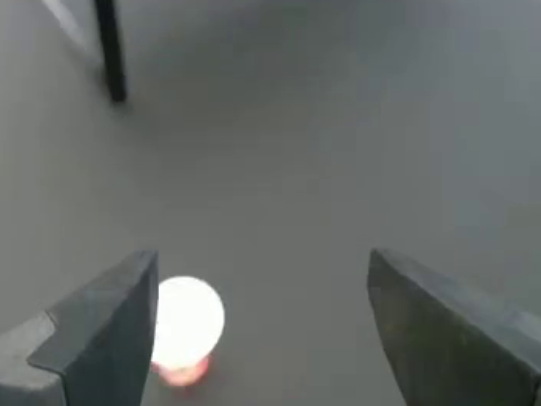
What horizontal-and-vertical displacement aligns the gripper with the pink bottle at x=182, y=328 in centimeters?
2cm to the left, then 4cm down
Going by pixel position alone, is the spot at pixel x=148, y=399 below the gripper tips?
yes
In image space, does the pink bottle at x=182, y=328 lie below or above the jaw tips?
below
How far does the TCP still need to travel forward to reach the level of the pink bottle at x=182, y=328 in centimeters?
approx. 4cm
